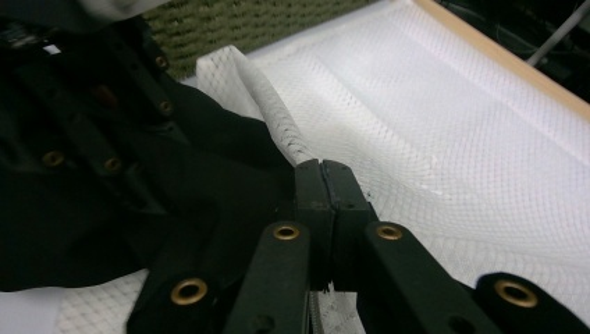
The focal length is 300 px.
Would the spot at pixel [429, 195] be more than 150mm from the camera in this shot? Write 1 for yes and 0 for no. 1
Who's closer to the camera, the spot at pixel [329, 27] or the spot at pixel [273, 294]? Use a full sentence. Out of the spot at pixel [329, 27] and the spot at pixel [273, 294], closest to the camera is the spot at pixel [273, 294].
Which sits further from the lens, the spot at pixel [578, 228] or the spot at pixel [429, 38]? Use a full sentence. As for the spot at pixel [429, 38] and the spot at pixel [578, 228], the farther away is the spot at pixel [429, 38].
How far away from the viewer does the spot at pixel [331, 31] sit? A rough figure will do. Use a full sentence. The camera sees the spot at pixel [331, 31] at a depth of 368mm.
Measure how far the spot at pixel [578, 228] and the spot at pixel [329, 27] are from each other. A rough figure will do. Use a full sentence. The estimated distance from the spot at pixel [329, 27] to the spot at pixel [578, 228] is 325mm.
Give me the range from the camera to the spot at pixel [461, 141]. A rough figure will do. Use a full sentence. The range from the camera to the spot at pixel [461, 141] is 302mm.
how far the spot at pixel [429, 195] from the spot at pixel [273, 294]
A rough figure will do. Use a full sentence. Measured in 3D, the distance from the spot at pixel [429, 195] to the spot at pixel [273, 294] is 244mm.
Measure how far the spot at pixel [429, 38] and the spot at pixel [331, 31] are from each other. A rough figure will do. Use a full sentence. The direct distance between the spot at pixel [429, 38] and the spot at pixel [331, 31] works out to 128mm.
